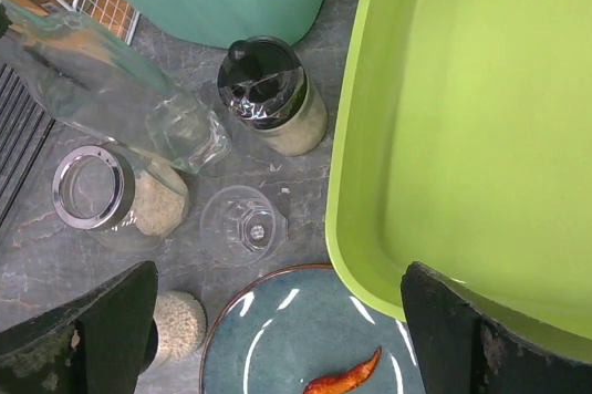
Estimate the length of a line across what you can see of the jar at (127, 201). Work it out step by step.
Real size ≈ 11.2 cm
Opposite edges: (54, 174), (181, 221)
Size in the image = √((181 - 54)² + (221 - 174)²) = 135 px
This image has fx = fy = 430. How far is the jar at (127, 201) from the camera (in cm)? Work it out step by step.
Depth = focal length × real size / size in the image = 430 × 11.2 / 135 = 35.7 cm
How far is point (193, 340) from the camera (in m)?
0.399
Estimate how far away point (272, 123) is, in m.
0.314
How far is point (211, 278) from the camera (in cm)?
41.8
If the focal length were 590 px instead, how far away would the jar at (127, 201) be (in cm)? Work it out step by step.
Depth = focal length × real size / size in the image = 590 × 11.2 / 135 = 48.9 cm
